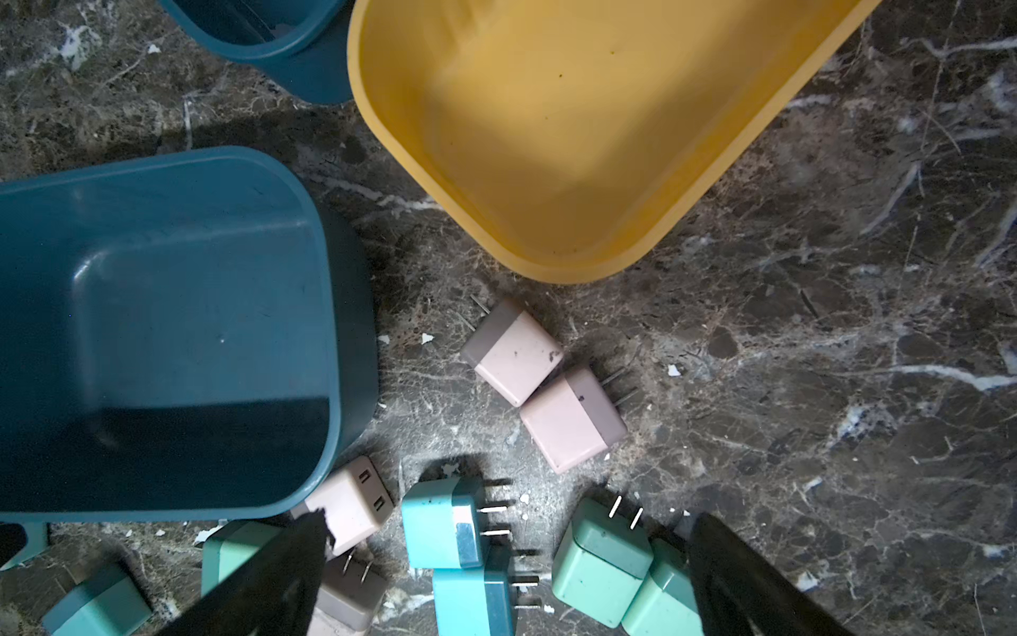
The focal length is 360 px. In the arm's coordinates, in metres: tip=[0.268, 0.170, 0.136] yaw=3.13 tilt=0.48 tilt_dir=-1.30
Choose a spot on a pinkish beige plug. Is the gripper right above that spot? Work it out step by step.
Pinkish beige plug: pixel (573, 422)
Going straight down, the gripper lands at: (532, 424)
Error right in the image: about 0.022 m
Error up in the image: about 0.002 m
Image right, in the arm's axes = (cos(yaw), sin(yaw)) = (cos(3.13), sin(3.13)) = (-1.000, 0.012)
Image up, in the arm's axes = (-sin(yaw), cos(yaw)) = (-0.012, -1.000)
Move = error right * image right + error up * image up = 0.022 * (-1.000, 0.012) + 0.002 * (-0.012, -1.000) = (-0.022, -0.002) m
Goal = tip + move = (0.268, 0.170) + (-0.022, -0.002) = (0.246, 0.168) m
Length of the move = sqrt((-0.022)^2 + (-0.002)^2) = 0.022 m
Lined up (within 0.02 m)? 0.022 >= 0.02, so no
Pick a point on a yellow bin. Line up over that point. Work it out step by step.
Yellow bin: pixel (567, 117)
Going straight down, the gripper lands at: (532, 424)
Error right in the image: about 0.017 m
Error up in the image: about 0.162 m
Image right, in the arm's axes = (cos(yaw), sin(yaw)) = (cos(3.13), sin(3.13)) = (-1.000, 0.012)
Image up, in the arm's axes = (-sin(yaw), cos(yaw)) = (-0.012, -1.000)
Move = error right * image right + error up * image up = 0.017 * (-1.000, 0.012) + 0.162 * (-0.012, -1.000) = (-0.019, -0.162) m
Goal = tip + move = (0.268, 0.170) + (-0.019, -0.162) = (0.249, 0.008) m
Length of the move = sqrt((-0.019)^2 + (-0.162)^2) = 0.163 m
Lined up before moving (within 0.02 m)? 0.163 >= 0.02, so no
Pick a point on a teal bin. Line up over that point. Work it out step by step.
Teal bin: pixel (188, 363)
Going straight down, the gripper lands at: (532, 424)
Error right in the image: about -0.235 m
Error up in the image: about 0.023 m
Image right, in the arm's axes = (cos(yaw), sin(yaw)) = (cos(3.13), sin(3.13)) = (-1.000, 0.012)
Image up, in the arm's axes = (-sin(yaw), cos(yaw)) = (-0.012, -1.000)
Move = error right * image right + error up * image up = -0.235 * (-1.000, 0.012) + 0.023 * (-0.012, -1.000) = (0.235, -0.026) m
Goal = tip + move = (0.268, 0.170) + (0.235, -0.026) = (0.503, 0.144) m
Length of the move = sqrt(0.235^2 + (-0.026)^2) = 0.236 m
Lined up before moving (within 0.02 m)? 0.236 >= 0.02, so no
